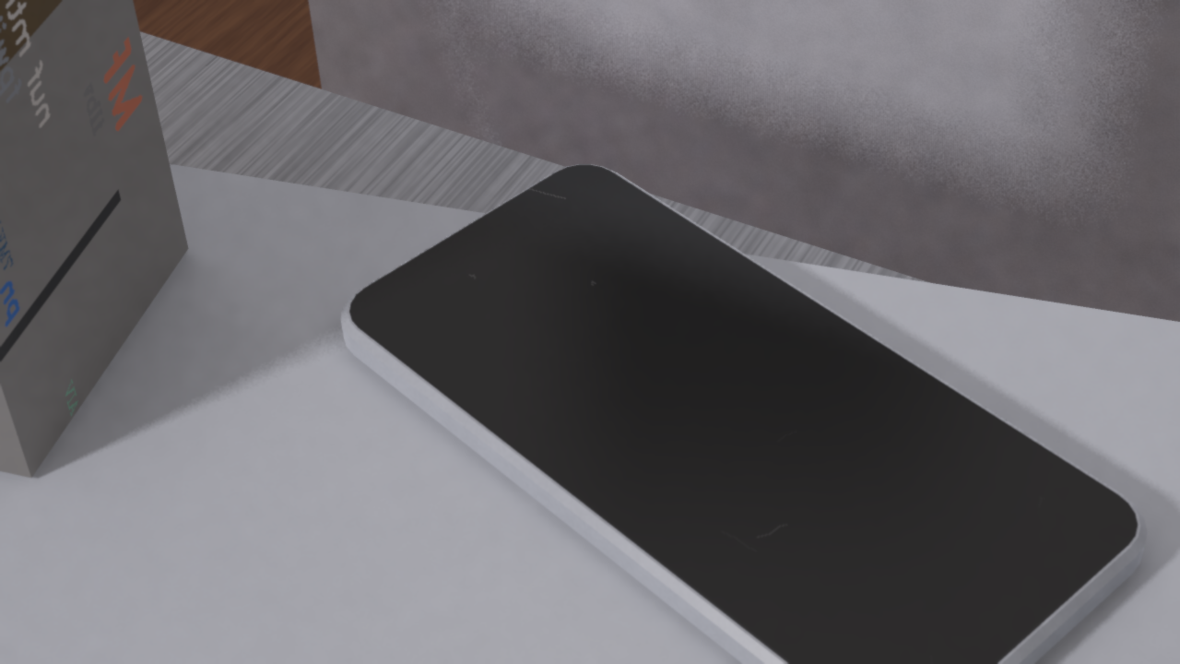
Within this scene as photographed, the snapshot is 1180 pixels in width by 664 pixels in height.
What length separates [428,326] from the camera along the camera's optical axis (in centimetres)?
40.5

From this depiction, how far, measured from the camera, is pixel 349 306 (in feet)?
1.35

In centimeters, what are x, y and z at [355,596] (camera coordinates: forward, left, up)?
(36.4, 4.4, -4.9)

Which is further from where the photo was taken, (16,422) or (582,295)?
(582,295)

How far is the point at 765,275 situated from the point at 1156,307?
43.8cm

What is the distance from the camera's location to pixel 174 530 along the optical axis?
0.38 m

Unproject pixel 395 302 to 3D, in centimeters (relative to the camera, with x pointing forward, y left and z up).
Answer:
(41.1, 4.1, 0.6)

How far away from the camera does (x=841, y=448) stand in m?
0.38

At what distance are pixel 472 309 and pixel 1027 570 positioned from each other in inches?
4.99

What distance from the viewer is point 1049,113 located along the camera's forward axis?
2.532ft

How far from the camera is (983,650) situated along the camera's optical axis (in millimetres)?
341

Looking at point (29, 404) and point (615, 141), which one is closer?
point (29, 404)

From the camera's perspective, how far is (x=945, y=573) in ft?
1.16

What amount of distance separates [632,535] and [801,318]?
0.07 m

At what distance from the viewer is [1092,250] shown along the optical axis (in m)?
0.80

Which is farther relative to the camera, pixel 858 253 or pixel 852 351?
pixel 858 253

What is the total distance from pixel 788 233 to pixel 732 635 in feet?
1.80

